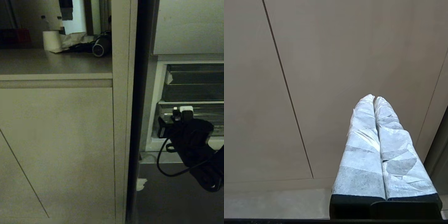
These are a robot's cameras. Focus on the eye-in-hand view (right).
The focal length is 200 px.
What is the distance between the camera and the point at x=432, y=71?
57.0 centimetres
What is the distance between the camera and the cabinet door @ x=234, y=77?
58.4 centimetres
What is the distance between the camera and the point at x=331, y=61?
54.9 centimetres
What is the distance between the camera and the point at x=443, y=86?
60.5 centimetres
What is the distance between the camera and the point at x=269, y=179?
97.6 centimetres
